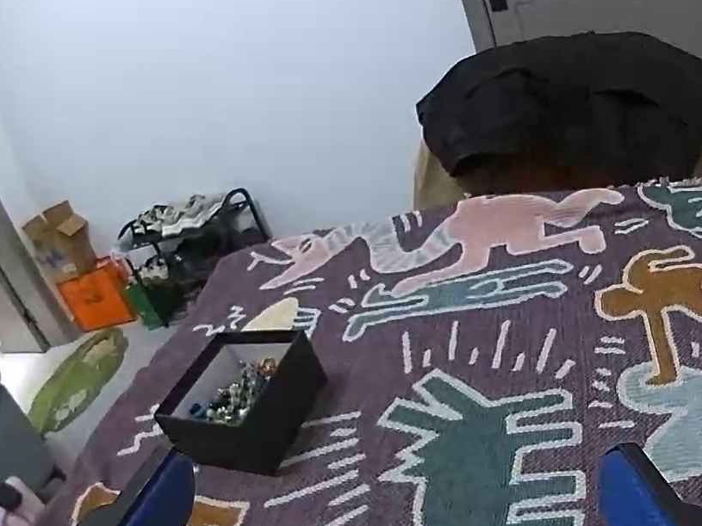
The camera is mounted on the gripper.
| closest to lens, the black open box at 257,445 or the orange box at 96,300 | black open box |
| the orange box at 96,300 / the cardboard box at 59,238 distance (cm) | 38.5 |
